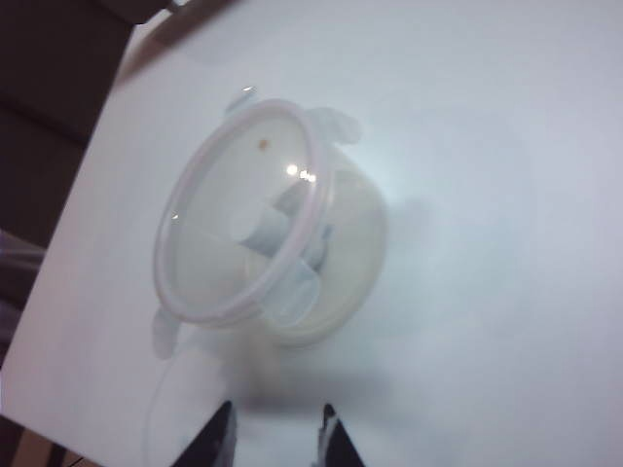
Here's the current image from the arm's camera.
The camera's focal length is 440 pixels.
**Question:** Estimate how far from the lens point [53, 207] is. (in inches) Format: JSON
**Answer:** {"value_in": 107}

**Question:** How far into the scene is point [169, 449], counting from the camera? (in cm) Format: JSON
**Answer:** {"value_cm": 36}

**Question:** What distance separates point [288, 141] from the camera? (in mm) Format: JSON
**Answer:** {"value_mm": 287}

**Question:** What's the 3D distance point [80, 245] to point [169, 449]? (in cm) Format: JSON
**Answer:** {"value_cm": 43}

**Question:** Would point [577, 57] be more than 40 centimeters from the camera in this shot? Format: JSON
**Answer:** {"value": false}

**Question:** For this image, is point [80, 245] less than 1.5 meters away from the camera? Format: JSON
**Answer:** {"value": true}

